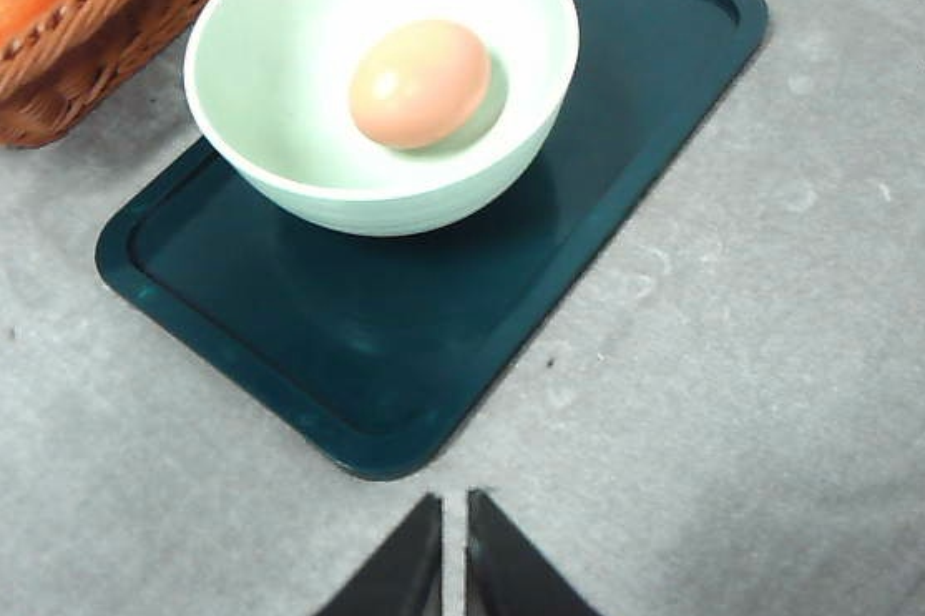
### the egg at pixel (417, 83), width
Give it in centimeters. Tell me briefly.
Best guess: 5.6 cm.

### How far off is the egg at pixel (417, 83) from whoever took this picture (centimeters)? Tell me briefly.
About 27.3 cm.

